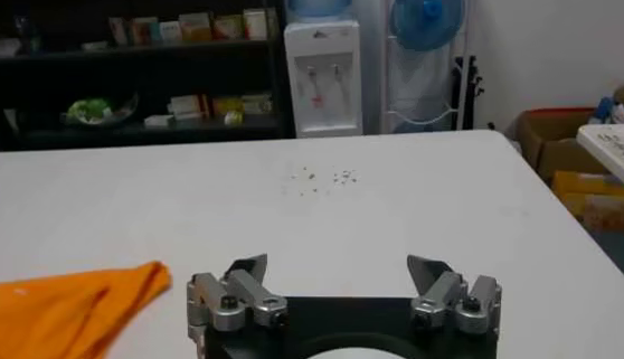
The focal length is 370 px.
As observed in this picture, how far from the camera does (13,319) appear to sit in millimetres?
384

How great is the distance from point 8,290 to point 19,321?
68 millimetres

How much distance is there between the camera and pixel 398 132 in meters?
1.720

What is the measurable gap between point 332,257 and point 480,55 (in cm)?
172.0

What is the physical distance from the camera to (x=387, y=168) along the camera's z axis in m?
0.588

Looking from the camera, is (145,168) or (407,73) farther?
(407,73)

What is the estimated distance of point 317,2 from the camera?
146.4 centimetres

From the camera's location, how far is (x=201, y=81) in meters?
1.934

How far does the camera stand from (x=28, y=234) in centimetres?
53.1

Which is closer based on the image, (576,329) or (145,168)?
(576,329)

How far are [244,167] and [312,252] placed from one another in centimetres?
26.1

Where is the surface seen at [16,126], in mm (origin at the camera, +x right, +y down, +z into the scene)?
(-1563, -278, 1953)

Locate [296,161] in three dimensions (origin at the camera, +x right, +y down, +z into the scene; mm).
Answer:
(-26, -32, 644)

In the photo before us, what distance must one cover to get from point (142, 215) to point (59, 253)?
0.359 ft

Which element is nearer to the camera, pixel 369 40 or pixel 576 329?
pixel 576 329

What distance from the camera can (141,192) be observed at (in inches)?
23.65

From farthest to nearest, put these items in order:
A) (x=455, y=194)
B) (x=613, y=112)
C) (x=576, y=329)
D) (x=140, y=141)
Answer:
(x=140, y=141) > (x=613, y=112) > (x=455, y=194) > (x=576, y=329)

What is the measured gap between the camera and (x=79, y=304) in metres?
0.394

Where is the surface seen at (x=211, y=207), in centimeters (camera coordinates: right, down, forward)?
(-14.7, 4.1, 54.2)

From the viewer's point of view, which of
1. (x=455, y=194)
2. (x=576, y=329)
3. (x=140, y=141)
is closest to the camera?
(x=576, y=329)

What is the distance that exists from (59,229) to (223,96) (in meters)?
1.502

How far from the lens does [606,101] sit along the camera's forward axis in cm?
163.2

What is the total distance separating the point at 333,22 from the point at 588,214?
134.9cm
